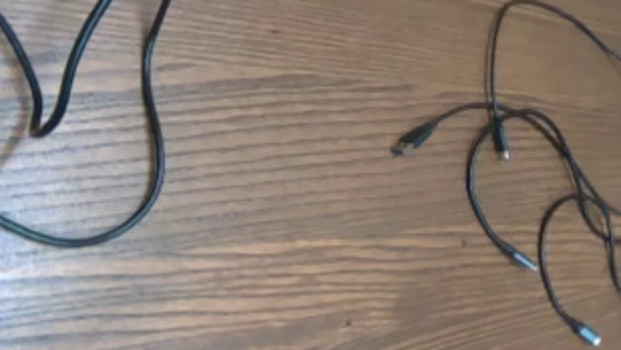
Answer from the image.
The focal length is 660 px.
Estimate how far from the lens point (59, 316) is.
~372 millimetres
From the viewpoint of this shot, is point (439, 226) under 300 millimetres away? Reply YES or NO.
NO
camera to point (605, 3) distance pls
~722 millimetres
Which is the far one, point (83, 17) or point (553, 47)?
point (553, 47)
